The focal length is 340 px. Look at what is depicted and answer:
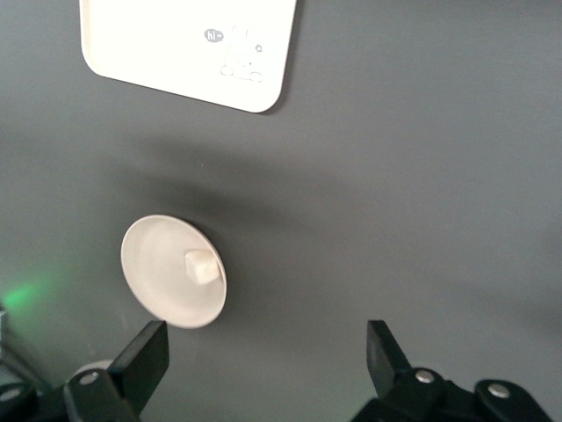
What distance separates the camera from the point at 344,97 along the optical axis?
401mm

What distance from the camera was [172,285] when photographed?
1.914 ft

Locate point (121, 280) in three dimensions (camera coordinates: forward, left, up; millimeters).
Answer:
(628, 300, -127)

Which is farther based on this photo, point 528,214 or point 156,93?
point 156,93

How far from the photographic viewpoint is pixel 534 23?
0.324 m

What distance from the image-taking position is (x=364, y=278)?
46.8 cm

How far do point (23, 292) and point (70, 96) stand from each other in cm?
48.0

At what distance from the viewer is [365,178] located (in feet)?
1.391

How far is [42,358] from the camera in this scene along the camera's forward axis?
31.63 inches

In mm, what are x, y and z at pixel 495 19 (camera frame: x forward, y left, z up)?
(332, -210, 190)

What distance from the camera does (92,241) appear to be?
619mm

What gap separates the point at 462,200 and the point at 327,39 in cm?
24.3

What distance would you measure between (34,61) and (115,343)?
1.750ft

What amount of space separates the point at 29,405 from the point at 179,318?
0.517 meters

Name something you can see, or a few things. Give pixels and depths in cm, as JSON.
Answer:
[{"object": "bun", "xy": [200, 265], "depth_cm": 54.2}, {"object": "plate", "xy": [158, 272], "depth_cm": 58.4}, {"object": "tray", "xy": [167, 44], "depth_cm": 44.9}]

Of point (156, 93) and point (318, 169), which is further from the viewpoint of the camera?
point (156, 93)

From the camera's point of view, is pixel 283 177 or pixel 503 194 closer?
pixel 503 194

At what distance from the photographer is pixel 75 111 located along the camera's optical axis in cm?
53.4
